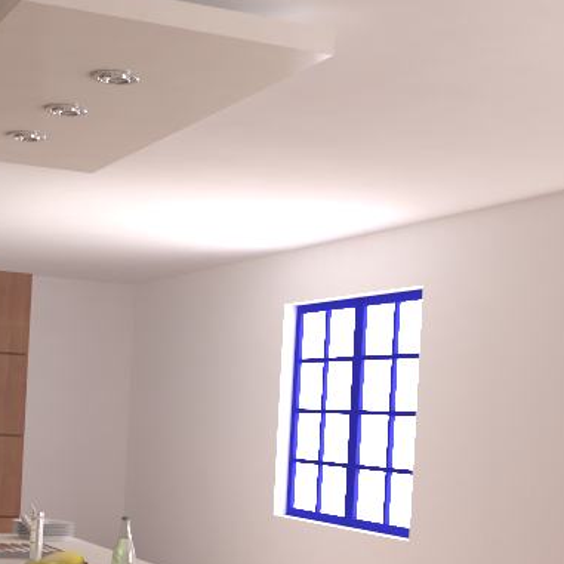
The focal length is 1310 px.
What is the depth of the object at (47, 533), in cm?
543.6
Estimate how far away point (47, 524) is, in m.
5.425
